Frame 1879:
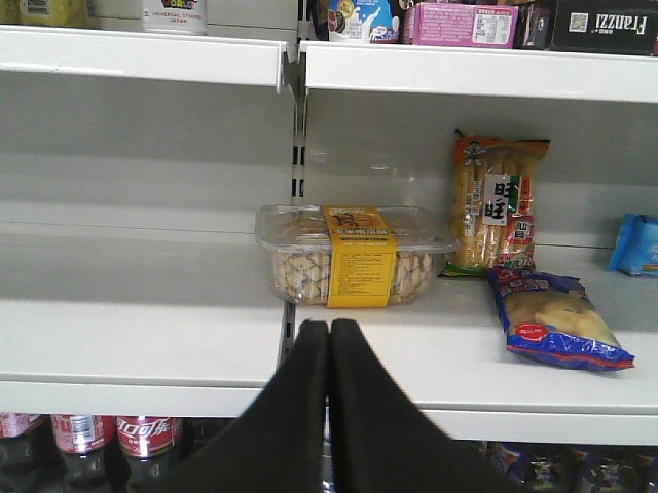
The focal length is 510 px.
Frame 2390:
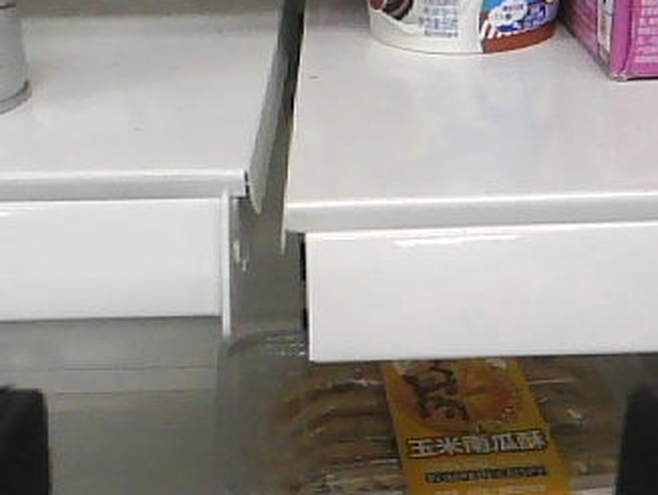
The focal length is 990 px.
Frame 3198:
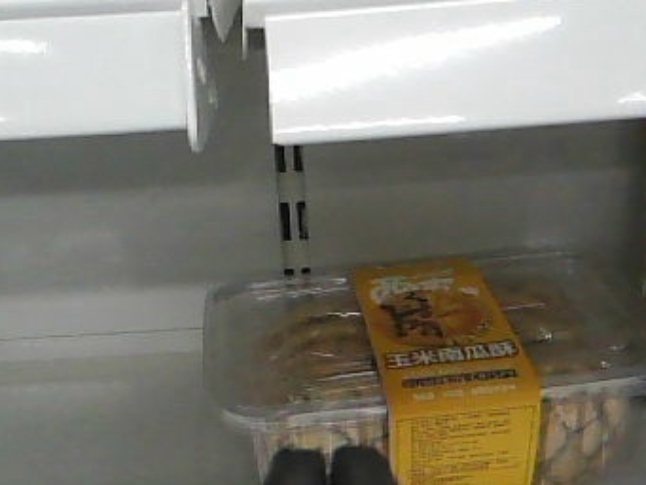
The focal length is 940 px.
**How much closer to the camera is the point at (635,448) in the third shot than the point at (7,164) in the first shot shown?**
21.4 cm.

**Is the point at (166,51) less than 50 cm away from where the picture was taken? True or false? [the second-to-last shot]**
True.

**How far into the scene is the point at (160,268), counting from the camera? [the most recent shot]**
Roughly 64.1 cm.

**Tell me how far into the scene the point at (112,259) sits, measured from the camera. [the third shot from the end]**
Roughly 70.9 cm.

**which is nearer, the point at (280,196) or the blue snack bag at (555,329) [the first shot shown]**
The blue snack bag at (555,329).

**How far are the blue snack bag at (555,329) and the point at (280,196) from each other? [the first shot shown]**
Roughly 41.8 cm.

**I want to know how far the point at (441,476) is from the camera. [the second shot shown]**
Roughly 45.0 cm.

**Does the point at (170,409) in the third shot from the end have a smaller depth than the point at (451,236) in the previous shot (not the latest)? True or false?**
False.

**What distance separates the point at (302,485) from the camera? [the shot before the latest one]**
Roughly 45.8 cm.

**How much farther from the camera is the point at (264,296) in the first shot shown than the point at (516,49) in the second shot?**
29.6 cm.

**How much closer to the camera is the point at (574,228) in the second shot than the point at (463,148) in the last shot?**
39.4 cm.

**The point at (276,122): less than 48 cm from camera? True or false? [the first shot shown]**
False.

